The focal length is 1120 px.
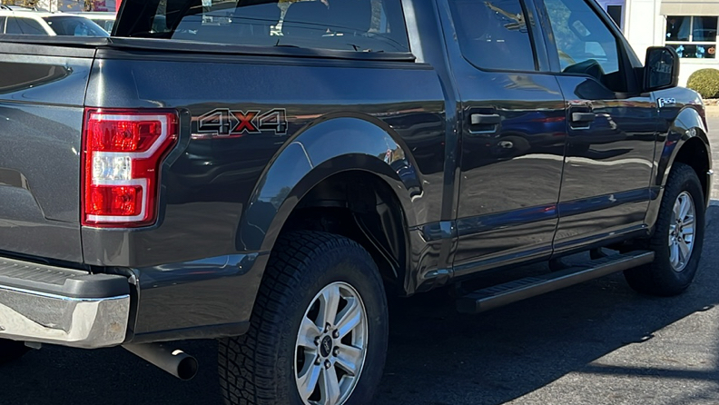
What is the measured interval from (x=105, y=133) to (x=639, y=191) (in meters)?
4.02

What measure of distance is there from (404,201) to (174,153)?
1354mm

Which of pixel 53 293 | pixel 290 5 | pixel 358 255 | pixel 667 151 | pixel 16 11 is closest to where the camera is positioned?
pixel 53 293

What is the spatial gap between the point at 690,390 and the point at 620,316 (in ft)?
4.82

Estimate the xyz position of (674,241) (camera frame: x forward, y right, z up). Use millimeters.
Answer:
(7217, 1921, -231)

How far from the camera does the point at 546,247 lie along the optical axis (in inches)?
227

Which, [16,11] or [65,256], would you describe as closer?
[65,256]

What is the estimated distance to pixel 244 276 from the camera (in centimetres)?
378

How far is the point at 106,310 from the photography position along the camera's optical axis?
3.34m

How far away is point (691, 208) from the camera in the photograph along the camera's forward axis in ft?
24.4

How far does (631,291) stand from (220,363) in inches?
165

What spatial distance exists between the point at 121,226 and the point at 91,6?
5978 cm

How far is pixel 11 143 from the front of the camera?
137 inches

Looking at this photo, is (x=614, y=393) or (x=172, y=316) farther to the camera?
(x=614, y=393)

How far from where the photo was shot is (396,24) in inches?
193

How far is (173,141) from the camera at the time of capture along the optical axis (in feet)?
11.3

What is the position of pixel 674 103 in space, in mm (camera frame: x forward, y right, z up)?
(6991, 1873, 599)

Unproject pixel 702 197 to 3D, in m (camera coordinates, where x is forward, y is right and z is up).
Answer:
(7.54, 2.19, 0.04)

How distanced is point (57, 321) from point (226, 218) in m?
0.67

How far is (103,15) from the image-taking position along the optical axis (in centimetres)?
2392

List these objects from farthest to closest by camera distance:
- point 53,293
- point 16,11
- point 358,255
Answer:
1. point 16,11
2. point 358,255
3. point 53,293

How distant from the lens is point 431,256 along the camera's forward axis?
4.83 meters
